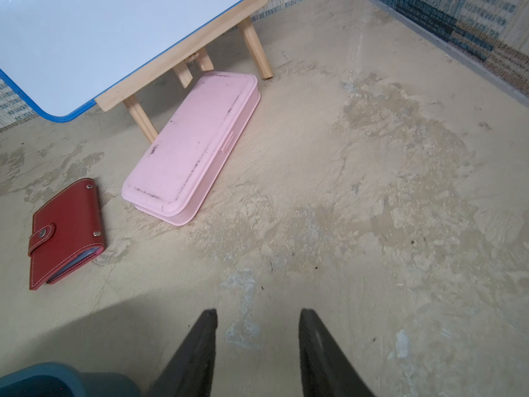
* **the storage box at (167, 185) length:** 198 millimetres
